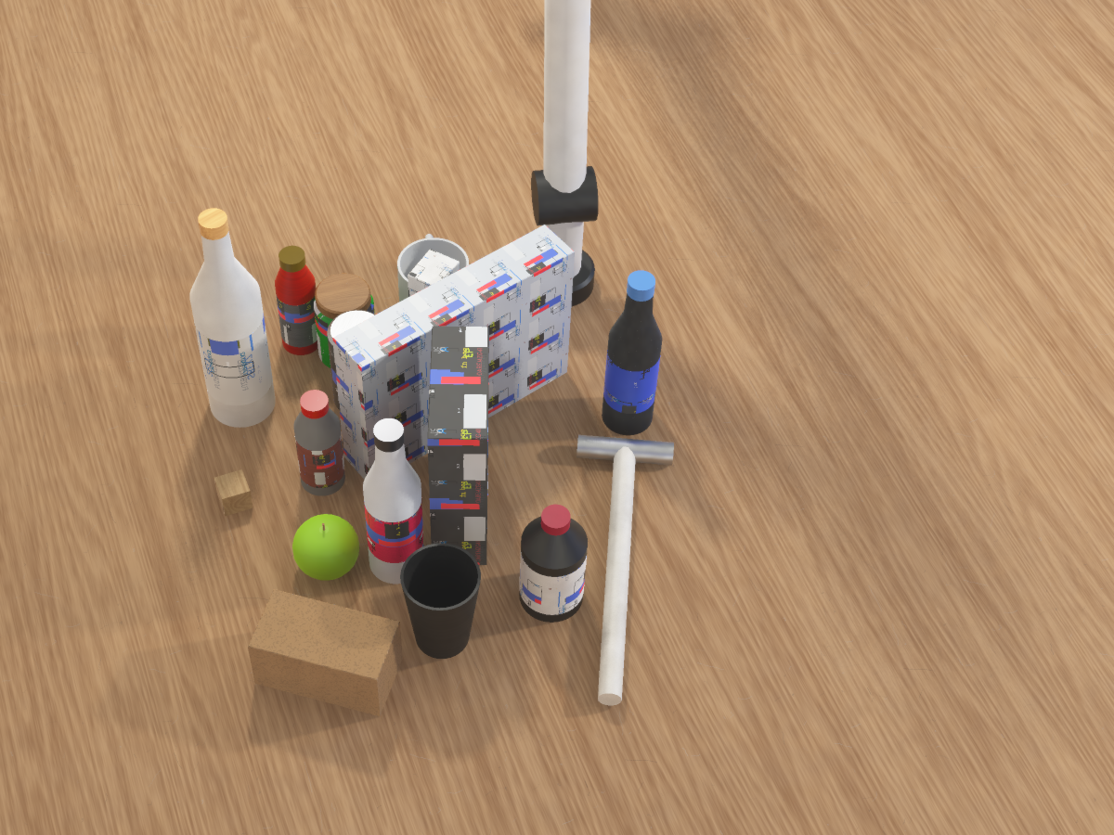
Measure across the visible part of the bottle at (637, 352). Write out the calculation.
Actual span: about 5.9 cm
Edge pixels: (607, 350), (660, 355)
Span in pixels = sqrt((660 - 607)^2 + (355 - 350)^2) = 53 px
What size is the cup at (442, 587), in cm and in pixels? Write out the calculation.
Actual span: about 12.2 cm
Edge pixels: (432, 544), (459, 652)
Span in pixels = sqrt((459 - 432)^2 + (652 - 544)^2) = 111 px
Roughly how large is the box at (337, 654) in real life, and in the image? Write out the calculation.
Actual span: about 15.1 cm
Edge pixels: (253, 632), (397, 670)
Span in pixels = sqrt((397 - 253)^2 + (670 - 632)^2) = 149 px
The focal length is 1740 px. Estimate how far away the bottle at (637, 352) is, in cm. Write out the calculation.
Distance = focal length * actual span / span in pixels = 1740 * 5.9 / 53 = 193.7 cm
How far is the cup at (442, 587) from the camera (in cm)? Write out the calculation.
Distance = focal length * actual span / span in pixels = 1740 * 12.2 / 111 = 191.2 cm
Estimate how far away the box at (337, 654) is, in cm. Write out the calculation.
Distance = focal length * actual span / span in pixels = 1740 * 15.1 / 149 = 176.3 cm
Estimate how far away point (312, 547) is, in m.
1.84
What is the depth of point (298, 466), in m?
1.98
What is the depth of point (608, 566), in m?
1.89
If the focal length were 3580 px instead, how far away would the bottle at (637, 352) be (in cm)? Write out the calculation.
Distance = focal length * actual span / span in pixels = 3580 * 5.9 / 53 = 398.5 cm
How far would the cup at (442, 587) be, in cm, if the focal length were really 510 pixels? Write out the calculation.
Distance = focal length * actual span / span in pixels = 510 * 12.2 / 111 = 56.1 cm
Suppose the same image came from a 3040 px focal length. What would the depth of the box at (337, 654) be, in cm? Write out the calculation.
Distance = focal length * actual span / span in pixels = 3040 * 15.1 / 149 = 308.1 cm
